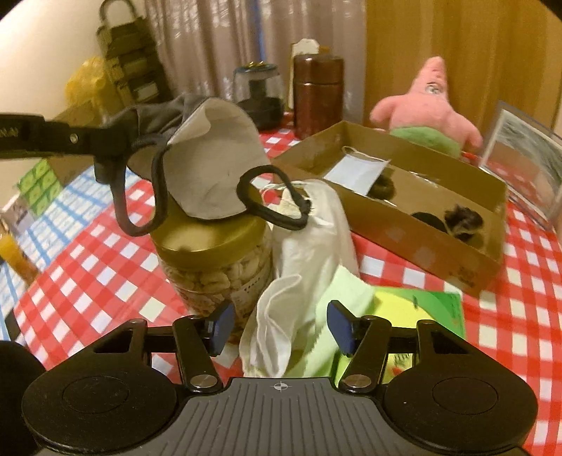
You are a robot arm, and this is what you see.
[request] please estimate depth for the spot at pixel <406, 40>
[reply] ~39.8 centimetres
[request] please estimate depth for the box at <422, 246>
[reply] ~27.3 centimetres
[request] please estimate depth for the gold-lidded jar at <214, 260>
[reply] ~16.9 centimetres
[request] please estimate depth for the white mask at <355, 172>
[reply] ~43.2 centimetres
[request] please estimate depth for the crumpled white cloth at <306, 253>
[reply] ~20.2 centimetres
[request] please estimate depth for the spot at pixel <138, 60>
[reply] ~152.6 centimetres
